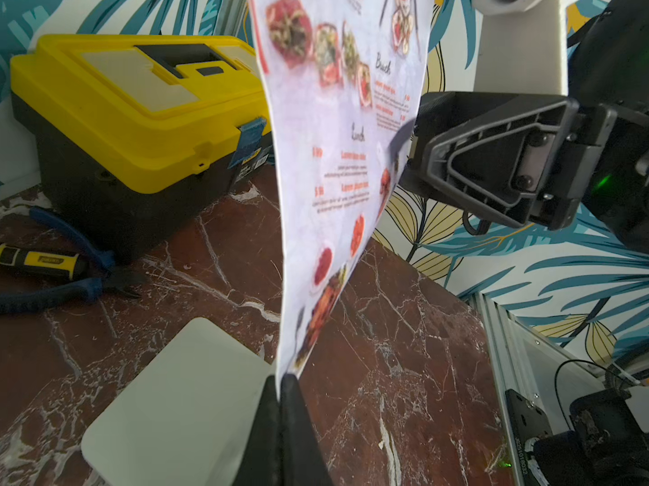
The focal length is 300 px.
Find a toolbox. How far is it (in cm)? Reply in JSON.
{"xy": [144, 113], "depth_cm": 26.3}
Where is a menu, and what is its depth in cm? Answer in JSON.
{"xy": [342, 3], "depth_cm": 9.5}
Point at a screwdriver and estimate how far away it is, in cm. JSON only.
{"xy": [0, 256], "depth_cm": 28.5}
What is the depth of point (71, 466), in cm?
23.3
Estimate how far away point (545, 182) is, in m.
0.16
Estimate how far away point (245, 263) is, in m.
0.44
